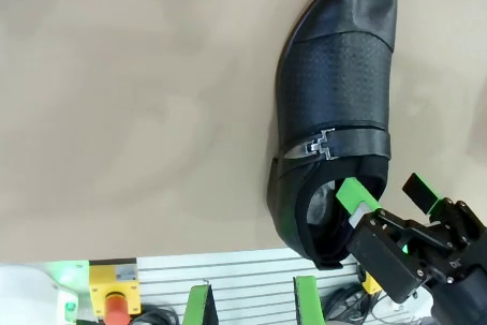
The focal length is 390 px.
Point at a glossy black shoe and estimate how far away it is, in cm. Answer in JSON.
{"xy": [334, 105], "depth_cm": 29.7}
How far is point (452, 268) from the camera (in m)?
0.24
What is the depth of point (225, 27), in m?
0.29
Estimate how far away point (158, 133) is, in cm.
32.9
